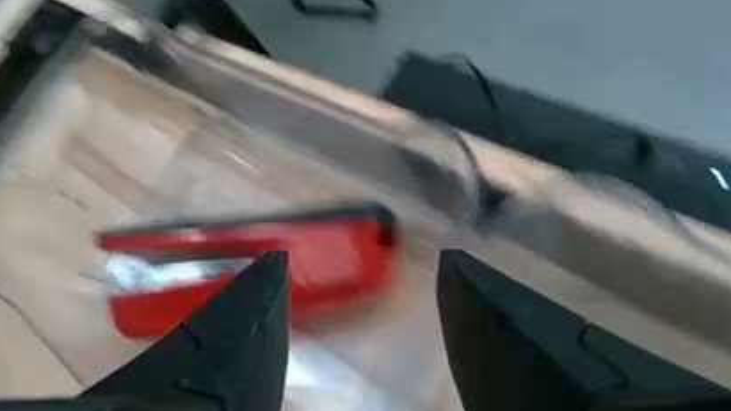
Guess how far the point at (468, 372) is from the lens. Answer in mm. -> 94 millimetres
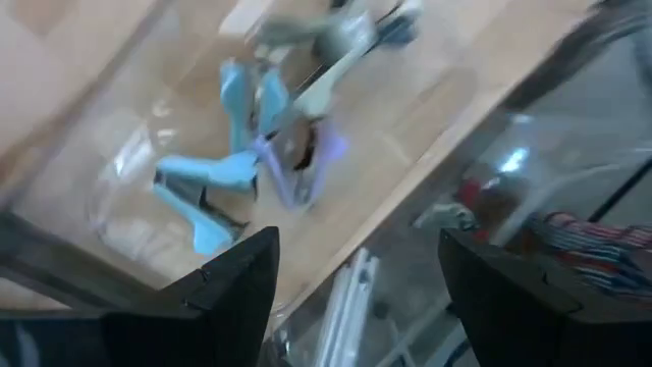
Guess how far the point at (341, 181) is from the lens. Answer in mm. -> 217 millimetres
